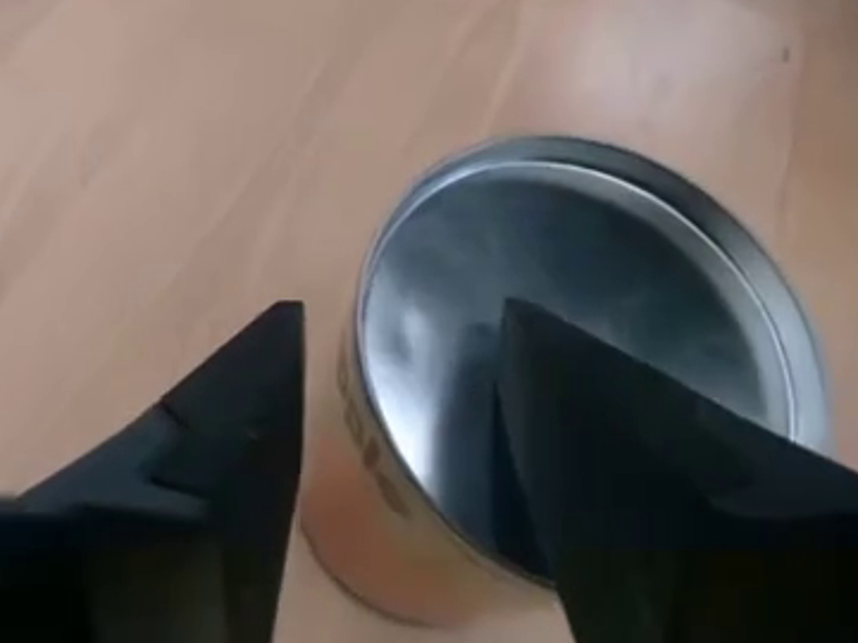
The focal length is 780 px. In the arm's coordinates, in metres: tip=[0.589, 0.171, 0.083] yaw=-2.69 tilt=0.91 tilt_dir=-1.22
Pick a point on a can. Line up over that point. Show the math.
Can: at (546, 220)
Going straight down, the gripper lands at: (336, 482)
Error right in the picture ≈ 0.027 m
Error up in the picture ≈ 0.029 m
Picture right, in the arm's axes = (cos(yaw), sin(yaw)) = (cos(-2.69), sin(-2.69)) = (-0.900, -0.436)
Picture up, in the arm's axes = (-sin(yaw), cos(yaw)) = (0.436, -0.900)
Move = error right * picture right + error up * picture up = 0.027 * (-0.900, -0.436) + 0.029 * (0.436, -0.900) = (-0.012, -0.038) m
Target = tip + move = (0.589, 0.171) + (-0.012, -0.038) = (0.577, 0.133) m
Distance to move = sqrt((-0.012)^2 + (-0.038)^2) = 0.040 m
Lined up to begin with (within 0.02 m)? 0.040 >= 0.02, so no
